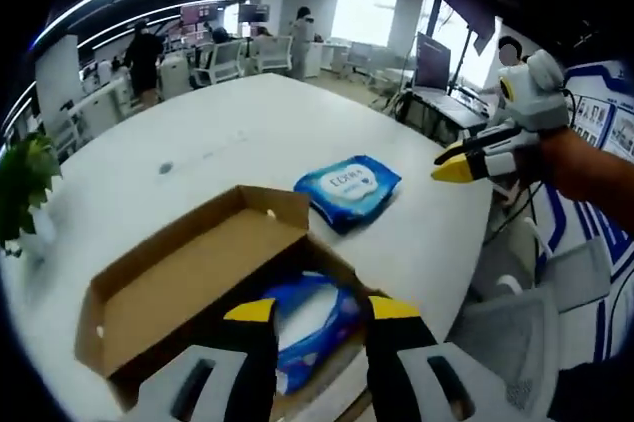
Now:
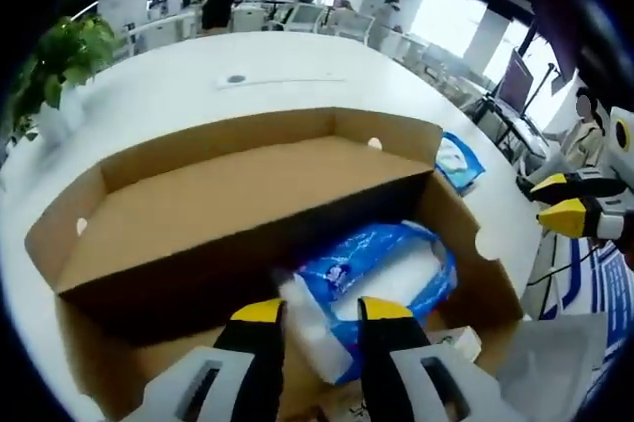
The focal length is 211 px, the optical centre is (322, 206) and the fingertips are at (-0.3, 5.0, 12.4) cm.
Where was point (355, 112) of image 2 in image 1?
[251, 189]
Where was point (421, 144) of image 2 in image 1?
[296, 211]
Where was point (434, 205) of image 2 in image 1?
[320, 256]
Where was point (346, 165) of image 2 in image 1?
[252, 241]
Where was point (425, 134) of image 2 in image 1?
[296, 203]
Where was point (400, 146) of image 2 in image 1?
[286, 214]
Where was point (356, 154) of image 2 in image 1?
[259, 227]
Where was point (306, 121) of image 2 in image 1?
[222, 204]
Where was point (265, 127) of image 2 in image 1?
[194, 221]
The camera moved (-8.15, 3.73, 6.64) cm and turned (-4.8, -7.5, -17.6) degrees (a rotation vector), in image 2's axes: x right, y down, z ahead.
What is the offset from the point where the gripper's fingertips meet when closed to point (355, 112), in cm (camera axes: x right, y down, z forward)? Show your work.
Match in image 1: (251, 189)
Lens distortion: too large to triangulate
Depth by eye ≈ 22.6 cm
Right of the camera ≈ 3.8 cm
Down from the camera ≈ -10.9 cm
From the fingertips = (right, down, depth) - fingertips = (3.8, -10.9, 22.6) - (-0.3, 5.0, 12.4) = (4.1, -15.9, 10.2) cm
Between the fingers? no
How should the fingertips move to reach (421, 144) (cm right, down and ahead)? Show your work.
Match in image 1: (296, 211)
Lens distortion: too large to triangulate
Depth by eye ≈ 16.7 cm
Right of the camera ≈ 8.7 cm
Down from the camera ≈ -5.5 cm
From the fingertips = (right, down, depth) - fingertips = (8.7, -5.5, 16.7) - (-0.3, 5.0, 12.4) = (9.0, -10.5, 4.3) cm
Between the fingers? no
